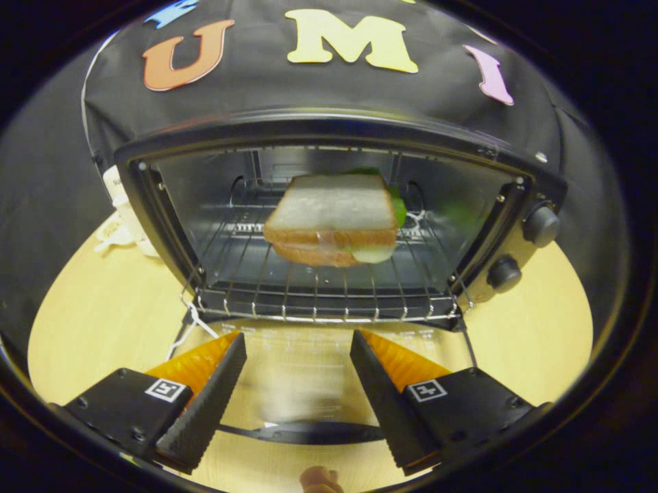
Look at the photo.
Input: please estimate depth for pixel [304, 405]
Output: From the lens, pixel [304, 405] is about 14.2 centimetres away.
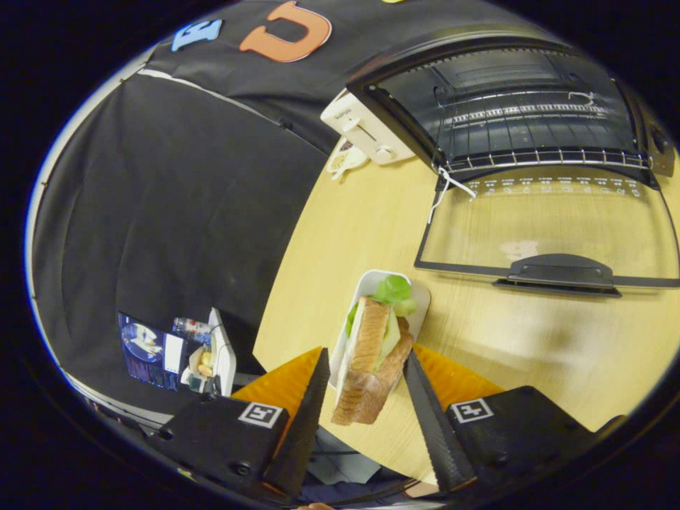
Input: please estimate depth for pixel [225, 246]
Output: From the lens, pixel [225, 246] is about 82.2 centimetres away.
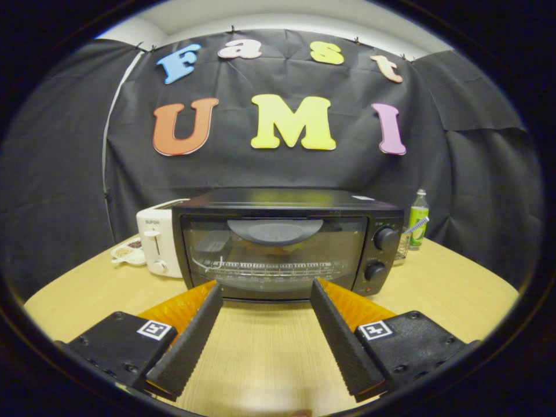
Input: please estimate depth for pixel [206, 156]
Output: From the lens, pixel [206, 156] is about 69.2 centimetres away.
